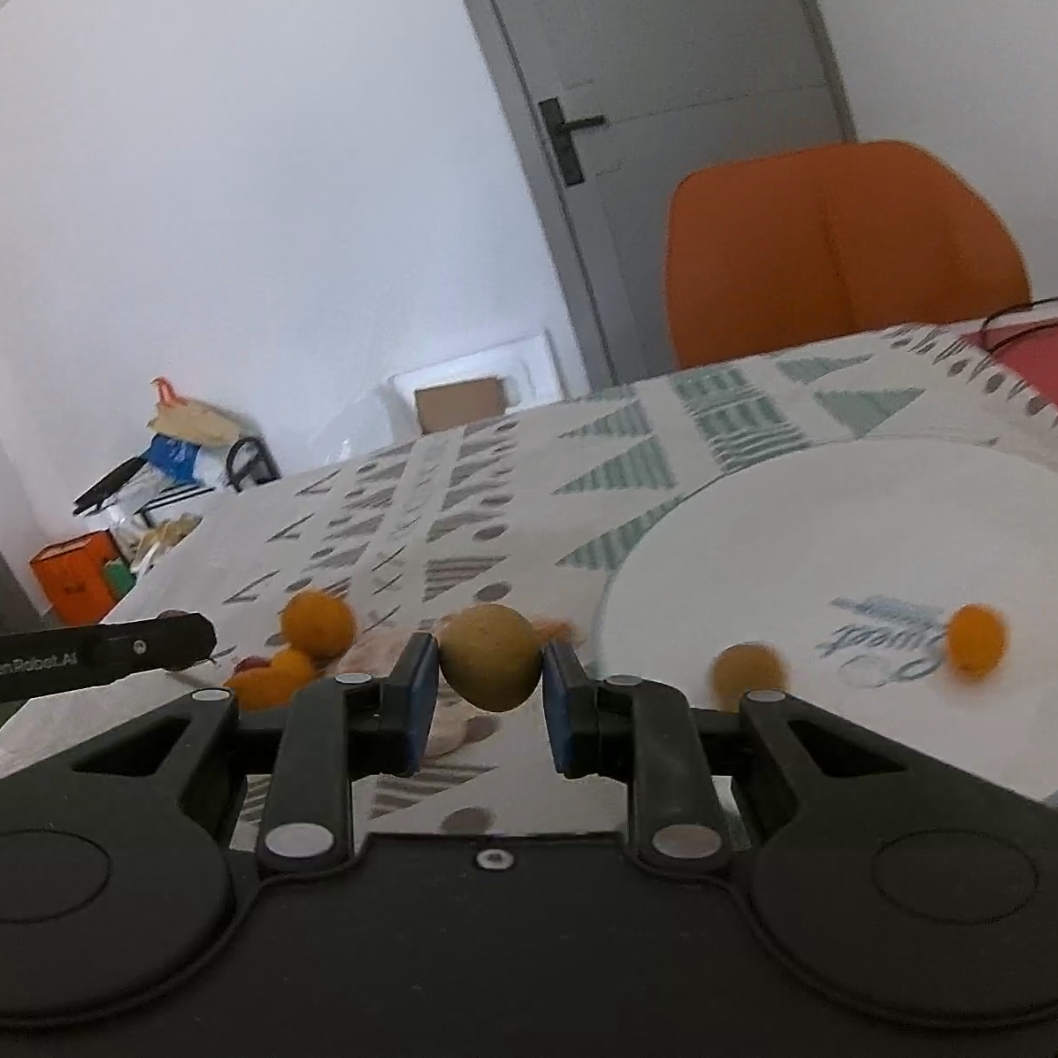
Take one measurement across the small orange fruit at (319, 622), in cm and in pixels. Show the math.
Physical size ~ 3.3 cm
Opposite edges: (304, 652), (334, 595)
Size in the image = sqrt((334 - 304)**2 + (652 - 595)**2) = 64 px
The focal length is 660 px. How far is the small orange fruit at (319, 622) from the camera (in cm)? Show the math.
Depth = focal length * physical size / size in the image = 660 * 3.3 / 64 = 34.0 cm
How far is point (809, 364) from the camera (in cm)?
46.6
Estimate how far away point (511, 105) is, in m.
1.477
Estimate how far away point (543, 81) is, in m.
1.441
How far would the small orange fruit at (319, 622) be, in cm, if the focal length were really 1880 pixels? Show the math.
Depth = focal length * physical size / size in the image = 1880 * 3.3 / 64 = 96.9 cm
